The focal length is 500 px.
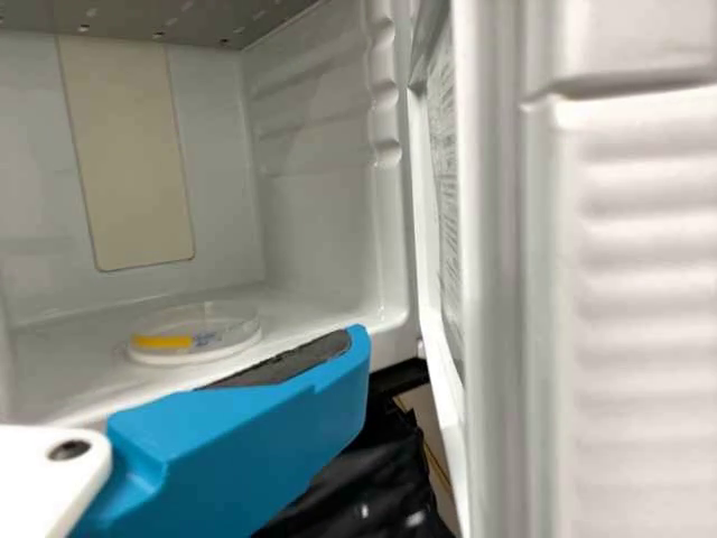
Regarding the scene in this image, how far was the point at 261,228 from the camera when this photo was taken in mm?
556

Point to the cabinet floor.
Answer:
(319, 319)

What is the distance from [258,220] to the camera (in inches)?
21.65
